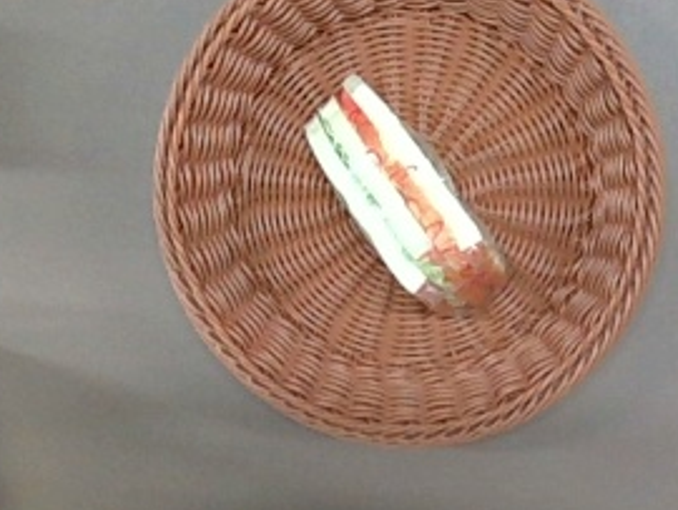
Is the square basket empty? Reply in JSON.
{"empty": false, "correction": "The basket is round, not square, and it holds one item that looks like a sandwich."}
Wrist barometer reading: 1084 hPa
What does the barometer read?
The wrist barometer reads 1084 hPa.
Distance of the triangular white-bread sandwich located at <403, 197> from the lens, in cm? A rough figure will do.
52 centimetres.
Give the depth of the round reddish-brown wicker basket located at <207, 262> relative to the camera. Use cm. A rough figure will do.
61 centimetres.
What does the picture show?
A round reddish-brown wicker basket on a grey surface holds what looks like a wedge-shaped white-bread sandwich with red and green filling.
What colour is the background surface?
The background surface is grey.
